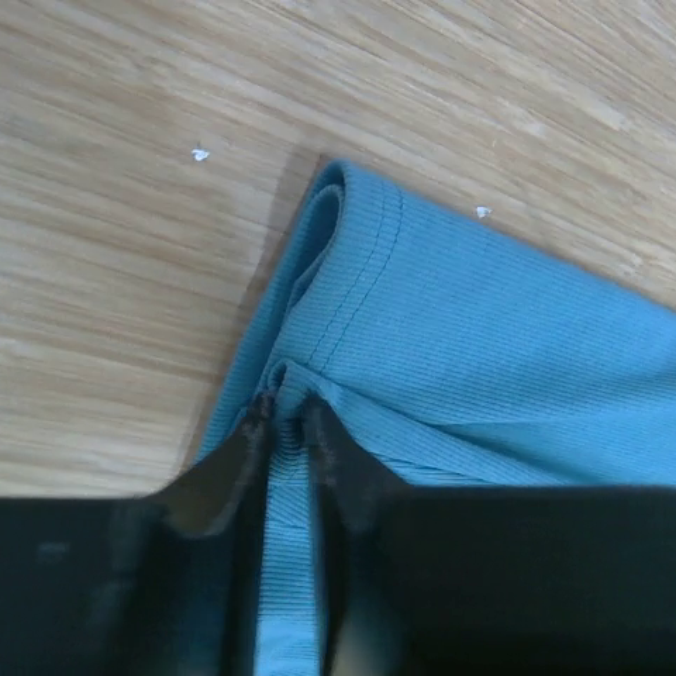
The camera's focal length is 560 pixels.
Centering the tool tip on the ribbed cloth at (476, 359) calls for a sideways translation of 2.2 inches right.
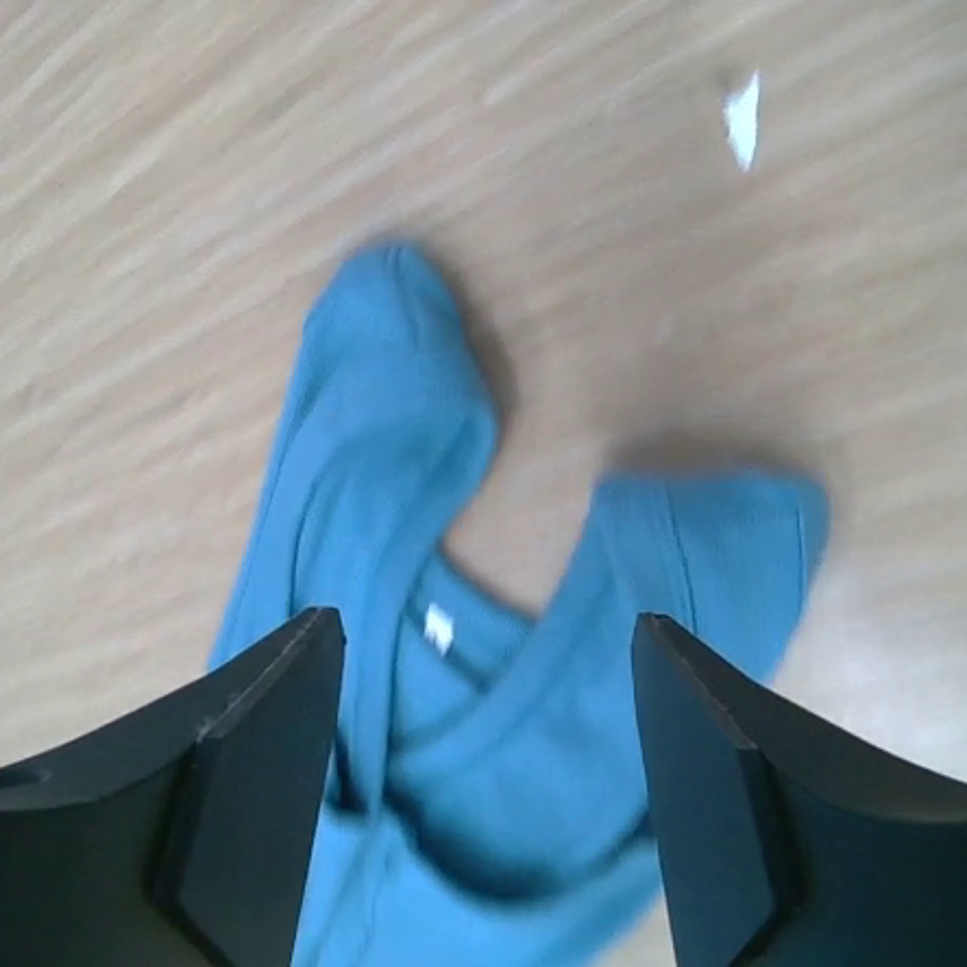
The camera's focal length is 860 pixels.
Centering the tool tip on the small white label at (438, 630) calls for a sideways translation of 0.7 inches left.
